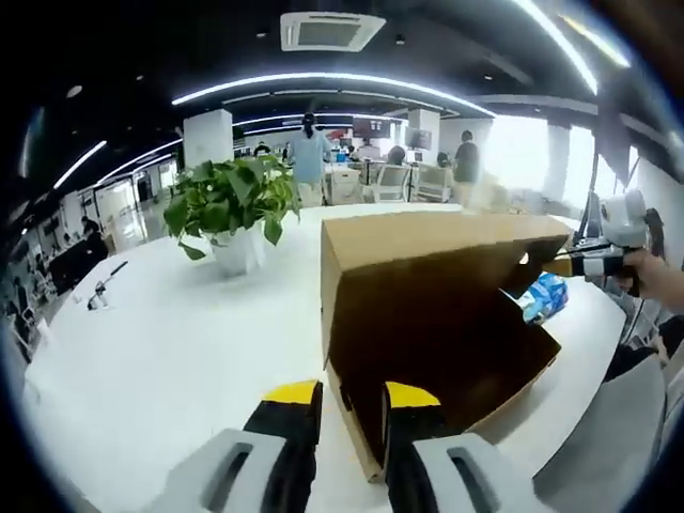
camera-nearest of pixel [286, 416] and pixel [393, 160]: pixel [286, 416]
measured distance pixel [305, 197] to the brown cardboard shoe box located at [428, 342] (meters): 2.7
farther from camera (the brown cardboard shoe box located at [428, 342] vs the potted green plant located at [230, 208]): potted green plant
distance from camera to the blue soft tissue pack located at [542, 297] (meters): 0.4
the blue soft tissue pack located at [542, 297] to pixel [270, 140] straight line (meters): 7.0
